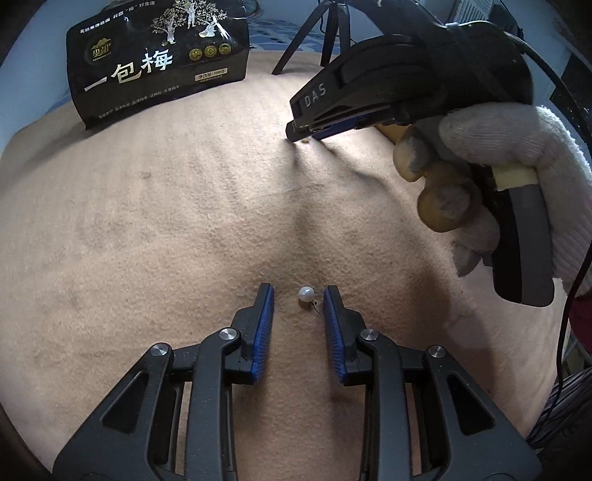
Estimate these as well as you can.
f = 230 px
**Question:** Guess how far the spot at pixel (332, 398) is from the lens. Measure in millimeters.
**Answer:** About 97mm.

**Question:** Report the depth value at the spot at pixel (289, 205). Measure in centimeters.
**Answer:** The camera is 15.8cm from the spot at pixel (289, 205).

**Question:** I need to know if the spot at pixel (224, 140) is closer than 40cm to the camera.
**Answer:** yes

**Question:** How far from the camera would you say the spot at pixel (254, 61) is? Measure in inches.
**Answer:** Its depth is about 12.6in.

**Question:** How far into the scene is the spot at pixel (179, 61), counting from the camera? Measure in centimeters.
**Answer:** Somewhere near 18.8cm.

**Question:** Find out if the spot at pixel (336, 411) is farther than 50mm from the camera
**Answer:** yes

